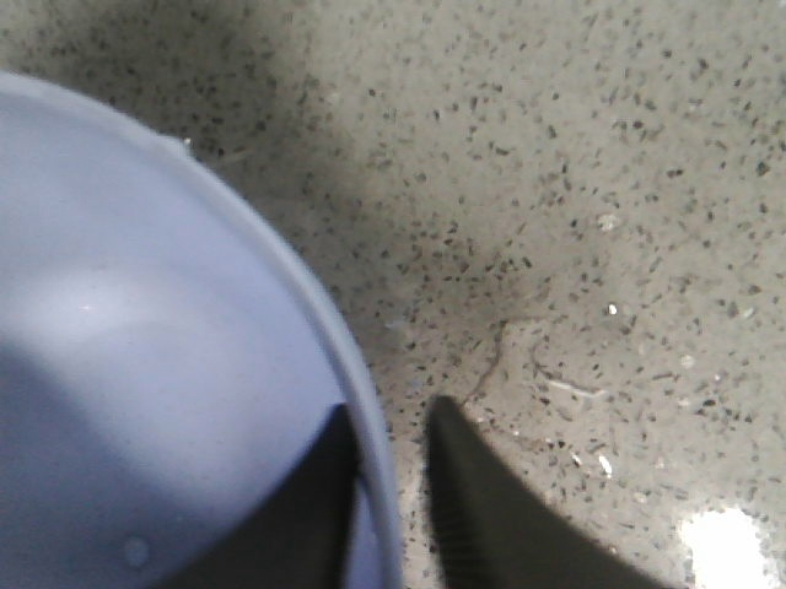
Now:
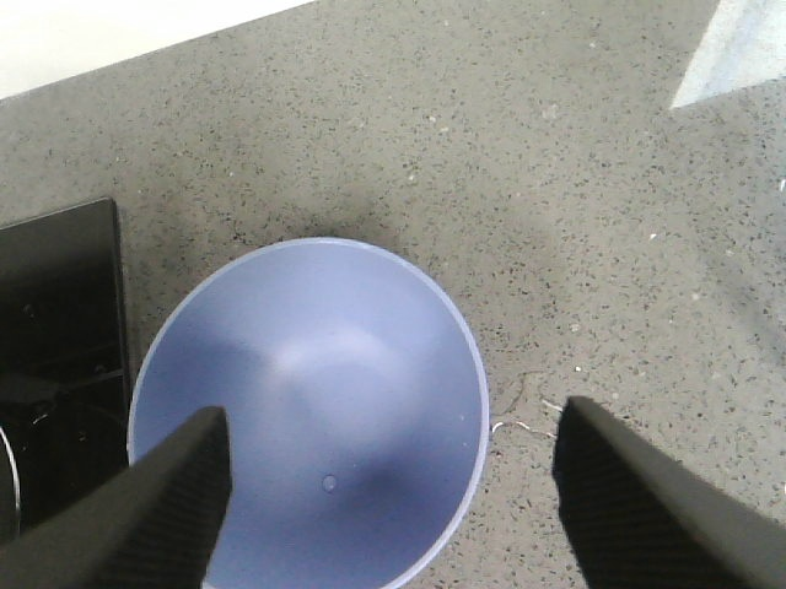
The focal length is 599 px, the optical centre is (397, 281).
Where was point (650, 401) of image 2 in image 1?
[756, 369]
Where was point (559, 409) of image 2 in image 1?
[573, 391]
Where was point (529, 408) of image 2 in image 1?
[514, 392]
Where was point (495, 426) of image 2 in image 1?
hidden
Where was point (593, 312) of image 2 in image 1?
[647, 186]
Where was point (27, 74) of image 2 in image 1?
out of view
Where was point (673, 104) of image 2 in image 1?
out of view
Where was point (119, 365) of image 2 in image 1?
out of view
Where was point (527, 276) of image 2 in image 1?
[507, 114]
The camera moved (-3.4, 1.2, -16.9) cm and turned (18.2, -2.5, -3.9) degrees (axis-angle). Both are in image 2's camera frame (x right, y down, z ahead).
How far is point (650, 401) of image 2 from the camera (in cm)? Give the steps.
In image 1: (756, 369)
Lens distortion: small
Without the rotation = (756, 369) rotated by (-18.2, 2.5, 3.9) degrees = (822, 617)
Disparity in y = 617 - 401 = 216 px
Pixels from centre = 617 - 281 = 336 px
Depth = (focal length * move down - pixels from centre * move ahead) / disparity = (599 * 1.2 - 336 * (-16.9)) / 216 = (718.8 - (-5678.4)) / 216 = 6397.2 / 216 = 29.6 cm
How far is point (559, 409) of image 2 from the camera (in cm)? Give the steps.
In image 1: (573, 391)
Lens distortion: small
Without the rotation = (573, 391) rotated by (-18.2, 2.5, 3.9) degrees = (610, 626)
Disparity in y = 626 - 409 = 217 px
Pixels from centre = 626 - 281 = 345 px
Depth = (focal length * move down - pixels from centre * move ahead) / disparity = (599 * 1.2 - 345 * (-16.9)) / 217 = (718.8 - (-5830.5)) / 217 = 6549.3 / 217 = 30.2 cm
